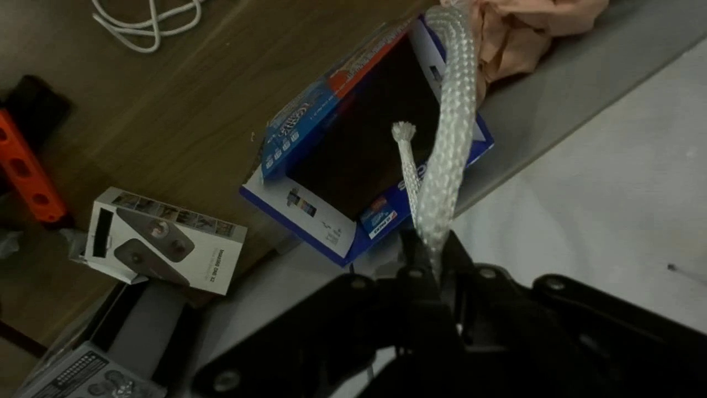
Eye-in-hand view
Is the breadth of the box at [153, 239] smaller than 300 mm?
yes
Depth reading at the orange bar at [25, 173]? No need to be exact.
623 mm
